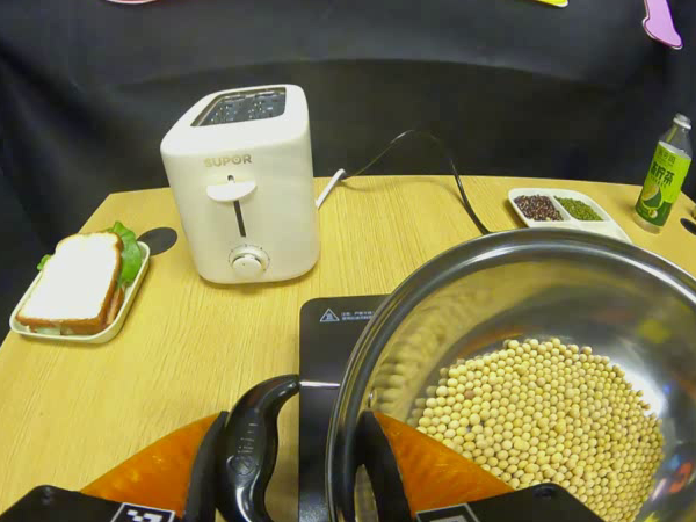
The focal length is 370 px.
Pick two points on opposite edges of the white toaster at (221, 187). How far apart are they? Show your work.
Actual size ≈ 10.7 cm
Edges: (173, 192), (312, 179)
Apparent size = sqrt((312 - 173)^2 + (192 - 179)^2) = 140 px
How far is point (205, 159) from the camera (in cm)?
24.4
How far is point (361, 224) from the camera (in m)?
0.411
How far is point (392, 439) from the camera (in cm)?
11.2
